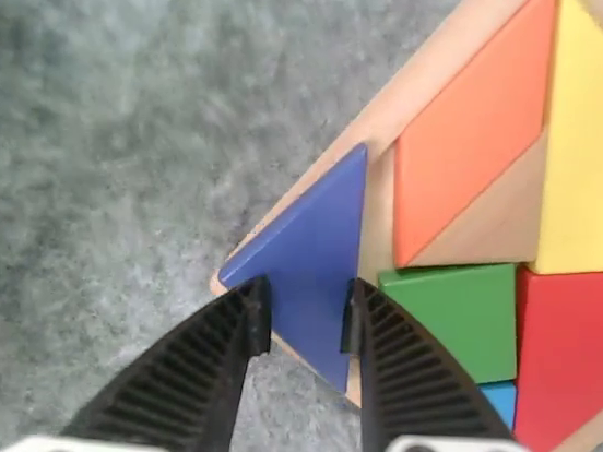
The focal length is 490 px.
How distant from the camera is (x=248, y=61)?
122 millimetres

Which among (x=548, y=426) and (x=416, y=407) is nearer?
(x=416, y=407)

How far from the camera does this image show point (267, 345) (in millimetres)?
119

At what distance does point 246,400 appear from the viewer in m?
0.152

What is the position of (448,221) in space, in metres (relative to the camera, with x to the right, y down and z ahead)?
(0.038, -0.001, 0.129)

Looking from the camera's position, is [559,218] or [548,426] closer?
[559,218]

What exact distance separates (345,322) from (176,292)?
50 mm

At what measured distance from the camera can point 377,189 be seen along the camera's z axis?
5.11 inches

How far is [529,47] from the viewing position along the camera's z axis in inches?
4.59

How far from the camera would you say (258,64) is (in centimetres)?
12.2

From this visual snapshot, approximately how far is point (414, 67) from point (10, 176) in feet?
0.347

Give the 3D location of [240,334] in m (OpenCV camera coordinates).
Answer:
(-0.013, 0.023, 0.108)

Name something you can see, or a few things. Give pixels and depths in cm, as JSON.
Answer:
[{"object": "blue triangle", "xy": [311, 250], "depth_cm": 12.2}]

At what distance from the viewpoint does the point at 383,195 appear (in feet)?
0.428

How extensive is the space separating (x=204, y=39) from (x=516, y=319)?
0.113 metres

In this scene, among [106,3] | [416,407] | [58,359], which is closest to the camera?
[416,407]

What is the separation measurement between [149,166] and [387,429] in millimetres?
86

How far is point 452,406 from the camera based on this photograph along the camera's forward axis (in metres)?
0.087
